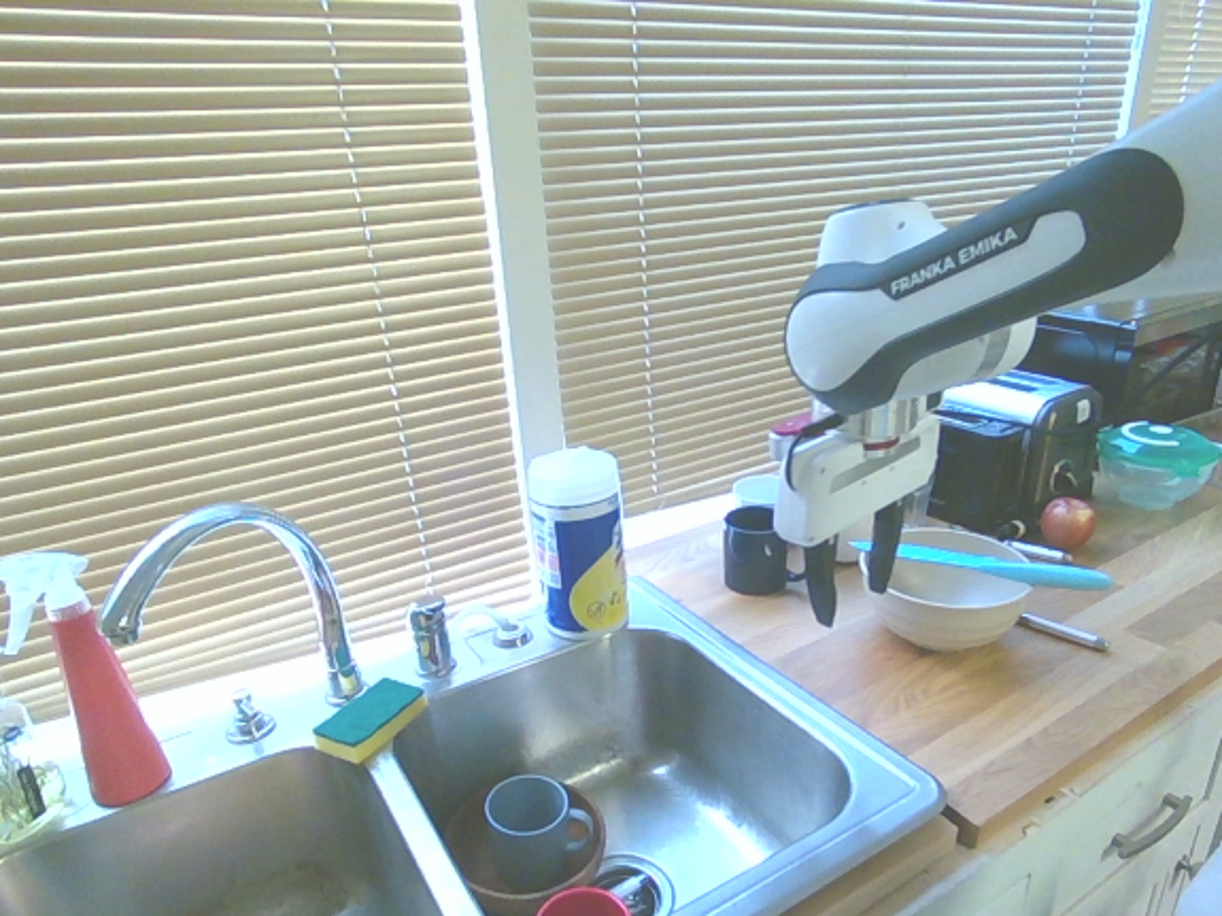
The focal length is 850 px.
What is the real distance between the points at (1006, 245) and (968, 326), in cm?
4.8
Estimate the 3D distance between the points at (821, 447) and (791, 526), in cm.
6.7
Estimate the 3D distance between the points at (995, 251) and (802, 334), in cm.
14.1
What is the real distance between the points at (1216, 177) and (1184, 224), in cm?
2.2
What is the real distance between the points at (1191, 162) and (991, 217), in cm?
8.9
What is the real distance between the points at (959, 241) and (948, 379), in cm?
13.6
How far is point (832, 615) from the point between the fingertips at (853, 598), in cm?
5.1
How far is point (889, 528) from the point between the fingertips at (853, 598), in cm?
7.3
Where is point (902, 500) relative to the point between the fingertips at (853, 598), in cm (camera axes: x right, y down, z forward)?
4.4, -9.1, -0.5
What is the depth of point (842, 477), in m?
0.696
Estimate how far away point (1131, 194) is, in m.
0.393
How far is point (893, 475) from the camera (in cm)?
74.6
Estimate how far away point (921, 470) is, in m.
0.779
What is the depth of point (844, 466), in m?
0.694
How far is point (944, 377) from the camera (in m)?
0.575
